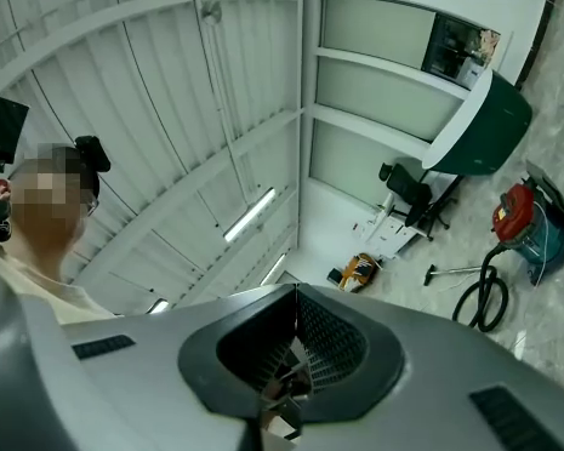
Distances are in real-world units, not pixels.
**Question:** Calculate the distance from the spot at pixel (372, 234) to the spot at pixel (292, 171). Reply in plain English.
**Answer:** Straight-line distance, the spot at pixel (372, 234) to the spot at pixel (292, 171): 2.15 metres.

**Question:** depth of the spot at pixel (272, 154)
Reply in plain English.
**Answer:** The camera is separated from the spot at pixel (272, 154) by 3.05 metres.

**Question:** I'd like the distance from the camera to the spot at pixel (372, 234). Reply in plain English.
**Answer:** The camera sees the spot at pixel (372, 234) at a depth of 3.23 metres.

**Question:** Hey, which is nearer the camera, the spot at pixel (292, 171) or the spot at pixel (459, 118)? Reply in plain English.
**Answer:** From the camera's viewpoint, the closer of the spot at pixel (292, 171) and the spot at pixel (459, 118) is the spot at pixel (459, 118).

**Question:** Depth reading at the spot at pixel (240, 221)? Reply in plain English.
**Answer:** Measured from the camera, the spot at pixel (240, 221) is 2.80 metres away.

